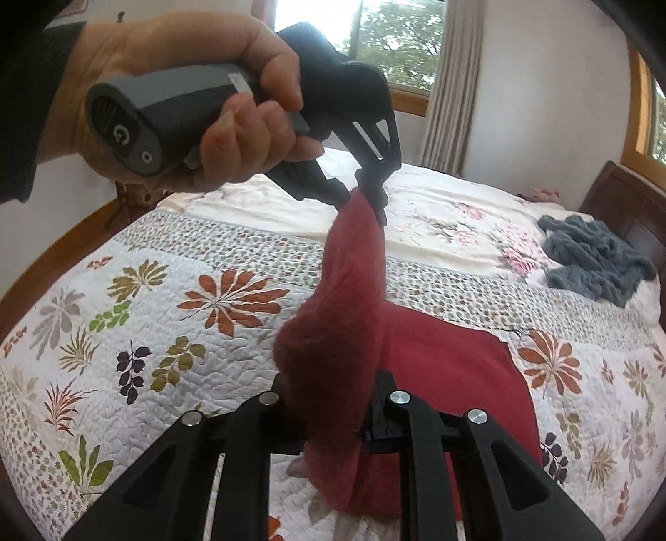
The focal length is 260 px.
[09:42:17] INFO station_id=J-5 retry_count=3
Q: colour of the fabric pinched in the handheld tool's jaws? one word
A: Red
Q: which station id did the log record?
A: The log recorded station id J-5.
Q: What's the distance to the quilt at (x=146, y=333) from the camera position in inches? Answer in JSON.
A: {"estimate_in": 11.9}
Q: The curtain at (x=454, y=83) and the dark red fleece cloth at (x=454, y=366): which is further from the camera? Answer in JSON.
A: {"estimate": "curtain"}
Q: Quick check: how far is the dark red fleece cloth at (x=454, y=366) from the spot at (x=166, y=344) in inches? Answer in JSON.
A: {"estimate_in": 16.1}
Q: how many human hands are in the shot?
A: There is one human hand in the shot.
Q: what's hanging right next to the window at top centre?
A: It's a curtain.
